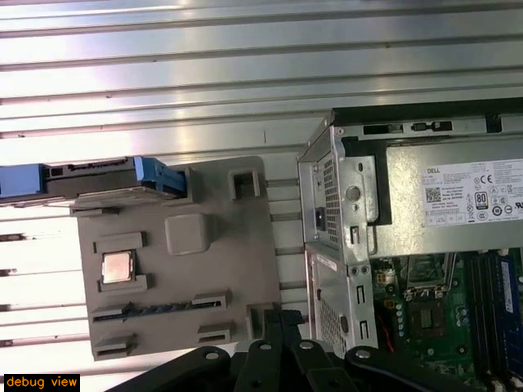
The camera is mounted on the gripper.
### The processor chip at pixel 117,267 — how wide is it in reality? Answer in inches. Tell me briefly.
The processor chip at pixel 117,267 is approximately 1.4 inches in width.

